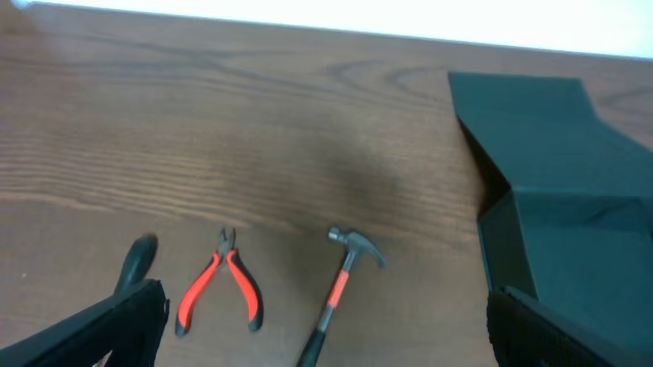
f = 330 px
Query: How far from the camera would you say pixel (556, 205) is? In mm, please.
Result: 324
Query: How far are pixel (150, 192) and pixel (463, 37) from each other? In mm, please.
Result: 505
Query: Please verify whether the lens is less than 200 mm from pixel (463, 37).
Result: no
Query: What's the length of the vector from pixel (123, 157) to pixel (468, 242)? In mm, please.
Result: 420
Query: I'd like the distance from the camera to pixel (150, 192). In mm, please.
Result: 382
